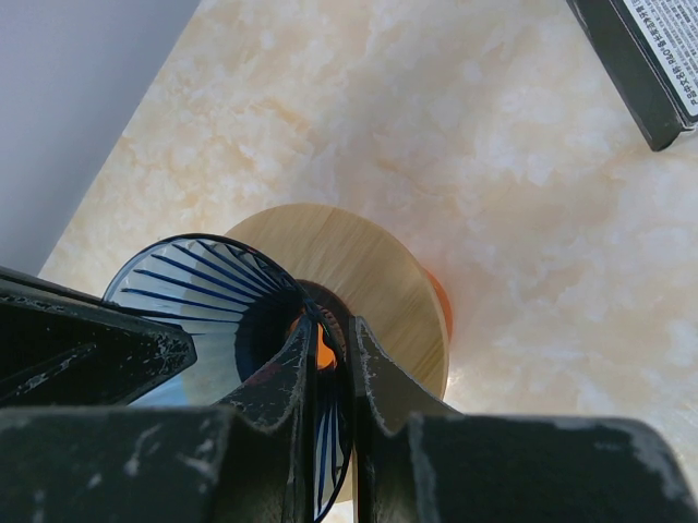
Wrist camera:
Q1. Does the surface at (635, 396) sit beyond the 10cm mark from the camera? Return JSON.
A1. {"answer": true}

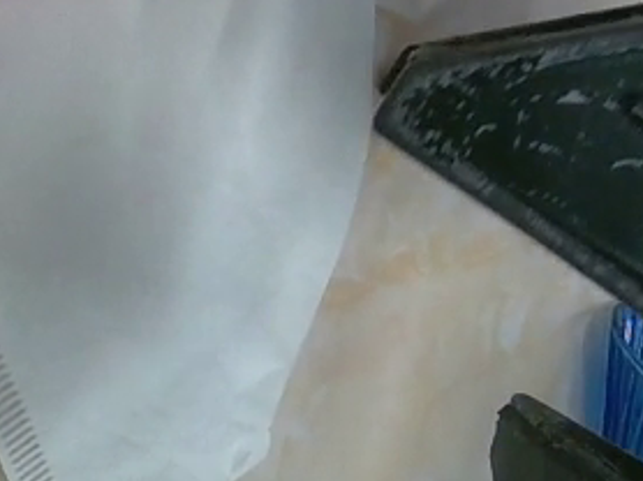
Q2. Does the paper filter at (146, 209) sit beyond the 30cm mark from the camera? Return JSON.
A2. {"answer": false}

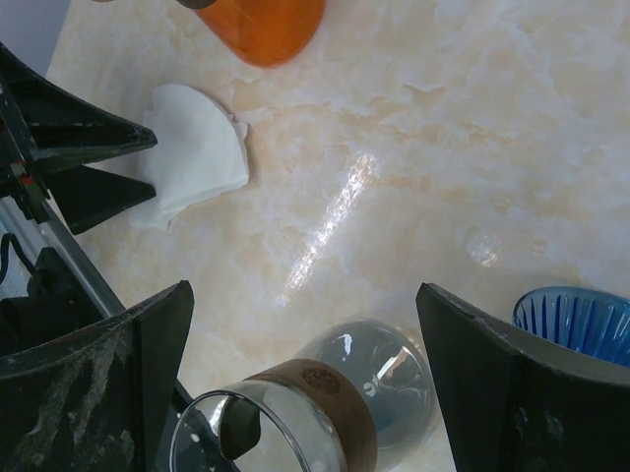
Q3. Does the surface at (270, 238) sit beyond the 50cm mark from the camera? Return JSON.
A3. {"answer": false}

